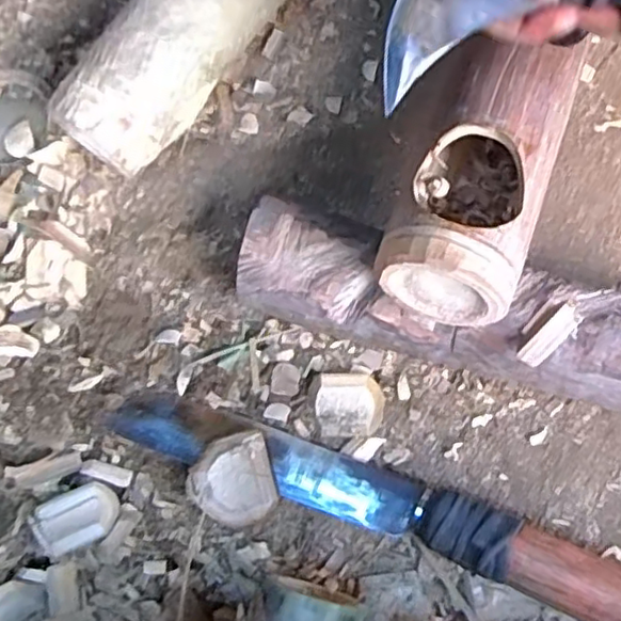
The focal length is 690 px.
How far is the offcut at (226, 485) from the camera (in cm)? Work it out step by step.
Edges: (220, 438), (242, 528)
True size ~ 5.8 cm
Apparent size = sqrt((242 - 220)**2 + (528 - 438)**2) = 93 px
Distance from the camera = focal length * true size / apparent size = 690 * 5.8 / 93 = 43.0 cm
